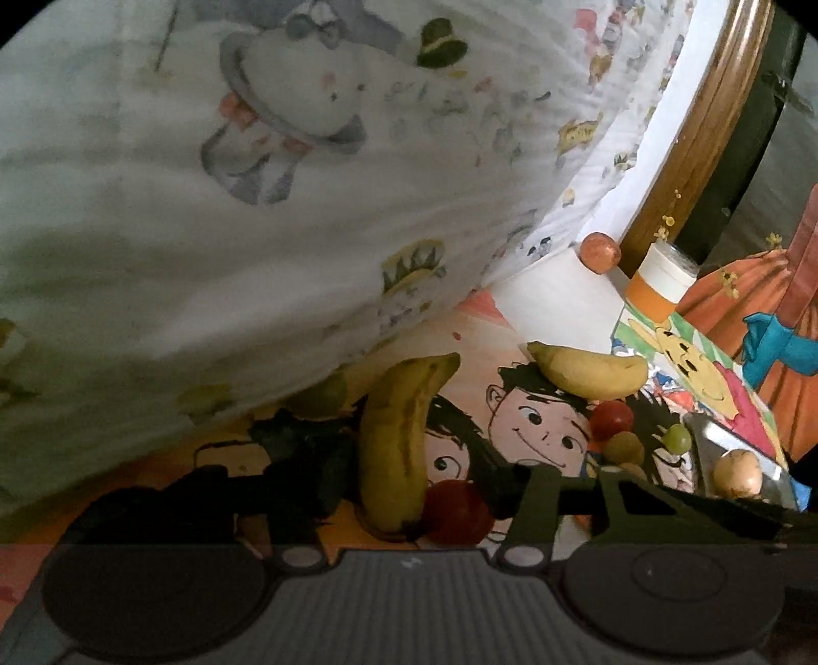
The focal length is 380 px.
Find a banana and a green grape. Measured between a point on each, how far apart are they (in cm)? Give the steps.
Banana: pixel (393, 479), depth ≈ 13.9 cm
Green grape: pixel (677, 439), depth ≈ 24.9 cm
Gap in the image plane ≈ 22.5 cm
Depth gap = 24.9 - 13.9 = 11.0 cm
Total distance = √(gap in the image plane² + depth gap²) = √(22.5² + 11.0²) = 25.0 cm
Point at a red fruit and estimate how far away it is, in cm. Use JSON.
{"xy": [612, 419], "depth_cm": 22.7}
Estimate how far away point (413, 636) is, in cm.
4.2
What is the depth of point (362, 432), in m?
0.156
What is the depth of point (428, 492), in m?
0.147
